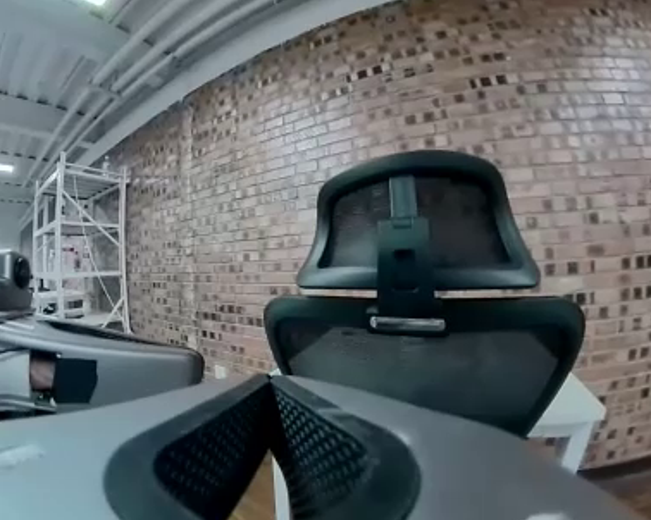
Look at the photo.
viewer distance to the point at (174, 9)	0.94 metres
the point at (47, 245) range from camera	1.86 metres
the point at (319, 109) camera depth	1.20 metres
